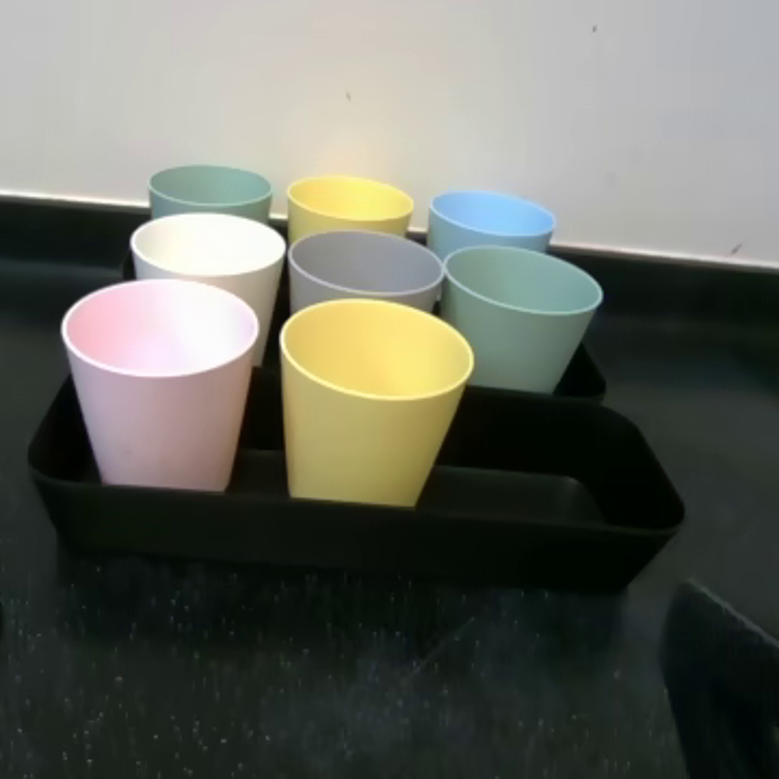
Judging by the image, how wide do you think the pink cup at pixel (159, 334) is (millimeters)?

66 millimeters.

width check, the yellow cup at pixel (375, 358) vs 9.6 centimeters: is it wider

No.

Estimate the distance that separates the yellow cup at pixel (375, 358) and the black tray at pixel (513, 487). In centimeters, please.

10.1 centimeters.

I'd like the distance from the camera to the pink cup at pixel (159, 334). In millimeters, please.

314 millimeters.

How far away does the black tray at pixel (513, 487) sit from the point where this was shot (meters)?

0.347 meters.

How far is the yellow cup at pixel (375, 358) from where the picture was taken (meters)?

0.316 meters.

